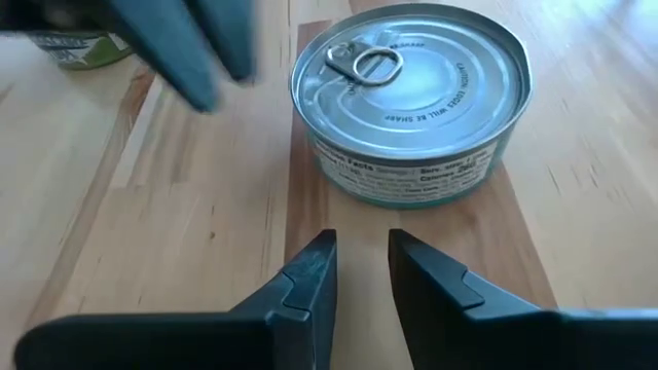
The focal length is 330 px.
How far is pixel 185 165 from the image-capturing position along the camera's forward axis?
157 millimetres

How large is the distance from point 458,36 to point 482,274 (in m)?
0.089

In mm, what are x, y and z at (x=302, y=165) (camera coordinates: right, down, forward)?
(-14, -9, 146)

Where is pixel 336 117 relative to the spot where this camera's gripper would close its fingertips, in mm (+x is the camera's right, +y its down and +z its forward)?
(-10, -42, 8)

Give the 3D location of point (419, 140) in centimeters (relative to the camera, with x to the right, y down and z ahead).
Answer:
(2.7, -1.4, 10.6)

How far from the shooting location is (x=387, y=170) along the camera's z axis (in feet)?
0.351

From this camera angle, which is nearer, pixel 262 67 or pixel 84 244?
pixel 84 244

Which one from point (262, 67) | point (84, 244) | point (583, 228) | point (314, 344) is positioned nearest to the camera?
point (314, 344)

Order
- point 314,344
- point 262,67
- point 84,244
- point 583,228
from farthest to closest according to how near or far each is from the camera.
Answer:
point 262,67 > point 84,244 > point 583,228 > point 314,344

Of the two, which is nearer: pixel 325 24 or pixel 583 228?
pixel 583 228

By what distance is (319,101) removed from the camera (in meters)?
0.121

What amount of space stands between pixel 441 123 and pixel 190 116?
0.430 ft

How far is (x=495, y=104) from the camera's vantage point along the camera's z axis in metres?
0.109

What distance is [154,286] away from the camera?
0.410 ft

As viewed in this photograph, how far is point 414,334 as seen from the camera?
0.081 meters

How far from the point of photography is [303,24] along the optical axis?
0.208 metres

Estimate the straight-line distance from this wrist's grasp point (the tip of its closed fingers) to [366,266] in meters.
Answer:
0.013

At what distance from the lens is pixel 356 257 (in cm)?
12.0

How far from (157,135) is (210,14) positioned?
90 millimetres

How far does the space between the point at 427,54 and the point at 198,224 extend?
0.371ft

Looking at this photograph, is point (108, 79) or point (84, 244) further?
point (108, 79)

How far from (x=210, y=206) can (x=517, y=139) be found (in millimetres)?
132

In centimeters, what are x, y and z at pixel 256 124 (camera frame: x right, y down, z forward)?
(-3.9, -3.0, 16.5)

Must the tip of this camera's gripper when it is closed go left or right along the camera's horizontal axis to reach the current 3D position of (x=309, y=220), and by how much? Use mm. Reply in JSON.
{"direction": "left", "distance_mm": 20}

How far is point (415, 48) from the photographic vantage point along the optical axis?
129 millimetres

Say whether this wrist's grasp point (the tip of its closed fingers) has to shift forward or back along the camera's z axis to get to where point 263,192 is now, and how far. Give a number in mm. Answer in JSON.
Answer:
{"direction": "forward", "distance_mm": 33}

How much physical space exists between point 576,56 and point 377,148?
4.94 inches
